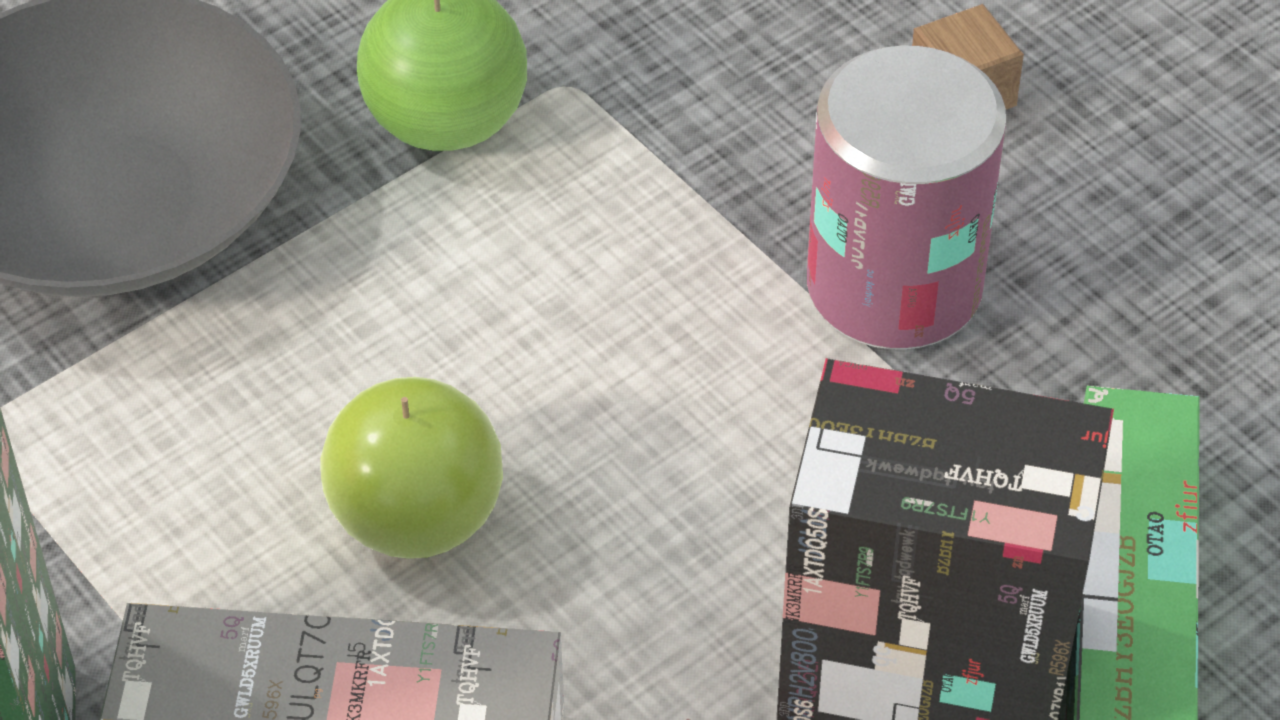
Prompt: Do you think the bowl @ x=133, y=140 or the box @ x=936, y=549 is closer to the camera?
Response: box

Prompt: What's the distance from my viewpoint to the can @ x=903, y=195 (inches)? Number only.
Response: 43.9

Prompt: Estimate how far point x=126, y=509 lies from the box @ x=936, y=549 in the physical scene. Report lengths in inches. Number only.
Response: 14.0

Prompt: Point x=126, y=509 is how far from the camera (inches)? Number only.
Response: 45.0

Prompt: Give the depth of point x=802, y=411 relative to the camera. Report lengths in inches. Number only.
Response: 46.2

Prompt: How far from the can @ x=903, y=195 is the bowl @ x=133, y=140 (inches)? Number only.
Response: 14.1

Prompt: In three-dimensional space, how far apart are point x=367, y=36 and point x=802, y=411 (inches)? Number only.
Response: 9.8

